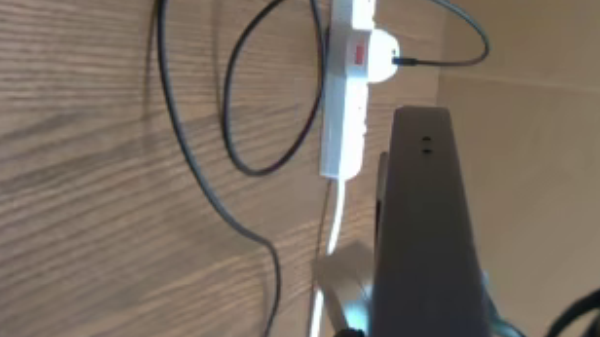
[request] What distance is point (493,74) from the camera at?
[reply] The camera is 98.3cm from point (493,74).
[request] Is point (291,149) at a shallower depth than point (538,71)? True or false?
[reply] true
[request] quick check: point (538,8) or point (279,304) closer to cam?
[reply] Going with point (279,304).
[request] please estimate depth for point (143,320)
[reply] 43.1cm from the camera.
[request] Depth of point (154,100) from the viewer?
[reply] The camera is 40.6cm from point (154,100).
